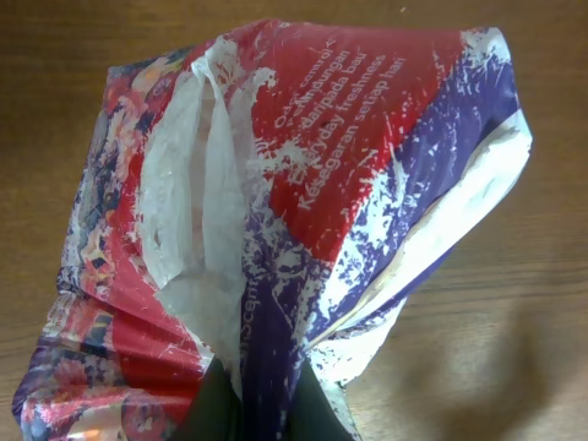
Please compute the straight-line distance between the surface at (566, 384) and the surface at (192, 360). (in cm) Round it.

I get 40 cm.

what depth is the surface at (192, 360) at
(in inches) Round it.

4 in from the camera.

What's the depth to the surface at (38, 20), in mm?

215 mm from the camera.

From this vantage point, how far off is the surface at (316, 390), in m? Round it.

It's roughly 0.07 m from the lens.

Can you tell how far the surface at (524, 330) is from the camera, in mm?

Around 343 mm.

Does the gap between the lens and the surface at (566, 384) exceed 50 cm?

No.

